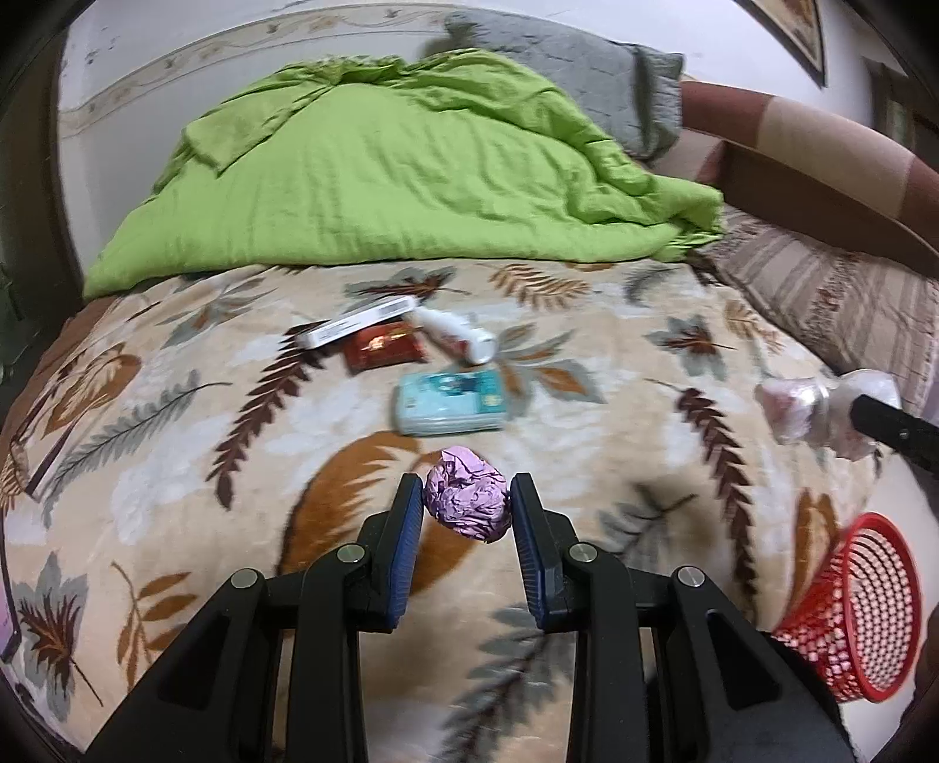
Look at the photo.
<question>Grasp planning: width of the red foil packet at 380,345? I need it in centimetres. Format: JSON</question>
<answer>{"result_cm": 3.8}</answer>
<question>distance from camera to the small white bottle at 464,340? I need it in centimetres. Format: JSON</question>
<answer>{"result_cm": 31.5}</answer>
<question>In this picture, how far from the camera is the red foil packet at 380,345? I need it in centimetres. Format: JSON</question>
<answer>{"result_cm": 29.9}</answer>
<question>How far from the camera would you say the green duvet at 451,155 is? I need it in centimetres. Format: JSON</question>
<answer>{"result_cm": 54.4}</answer>
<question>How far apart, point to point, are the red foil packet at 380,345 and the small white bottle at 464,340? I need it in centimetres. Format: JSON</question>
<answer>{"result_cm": 7.4}</answer>
